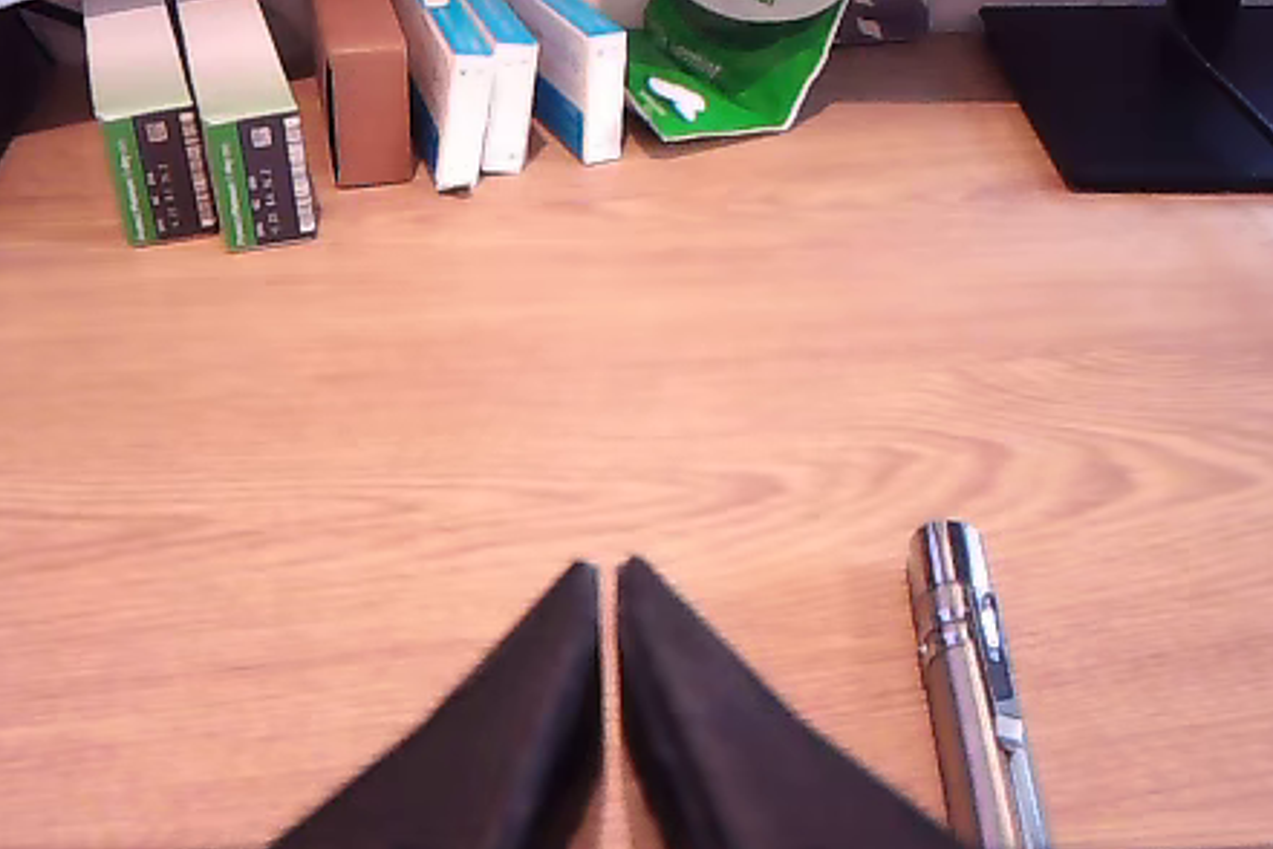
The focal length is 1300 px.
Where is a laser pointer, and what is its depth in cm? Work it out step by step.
Pixel: (971, 691)
Opposite edges: (929, 699), (1014, 683)
Apparent span = √((1014 − 929)² + (699 − 683)²) = 86 px
Physical span ≈ 1.8 cm
Distance from the camera = focal length × physical span ÷ apparent span = 1300 × 1.8 ÷ 86 = 27.2 cm
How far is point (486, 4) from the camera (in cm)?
51.3
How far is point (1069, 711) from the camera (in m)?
0.276
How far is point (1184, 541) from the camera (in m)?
0.320
